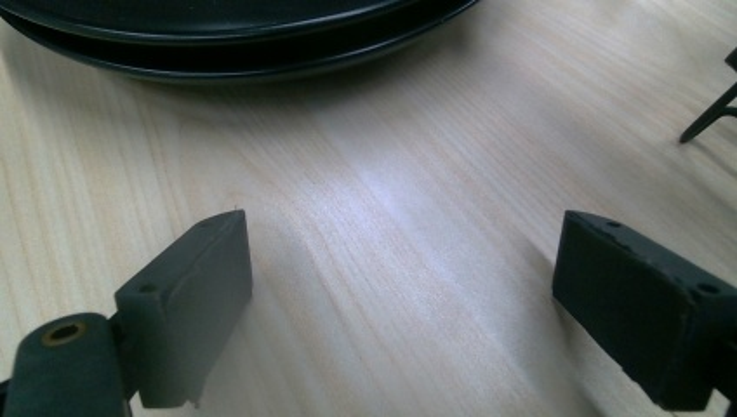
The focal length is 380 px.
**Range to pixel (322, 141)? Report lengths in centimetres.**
Approx. 12.6 centimetres.

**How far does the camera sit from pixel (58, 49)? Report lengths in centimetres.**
Approx. 11.0 centimetres.

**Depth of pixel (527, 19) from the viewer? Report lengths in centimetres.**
Approx. 15.4 centimetres.

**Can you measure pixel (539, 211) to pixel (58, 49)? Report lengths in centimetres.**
Approx. 14.9 centimetres.

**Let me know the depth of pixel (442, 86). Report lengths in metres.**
Approx. 0.137 metres.

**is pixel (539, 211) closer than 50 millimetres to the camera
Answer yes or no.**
No.

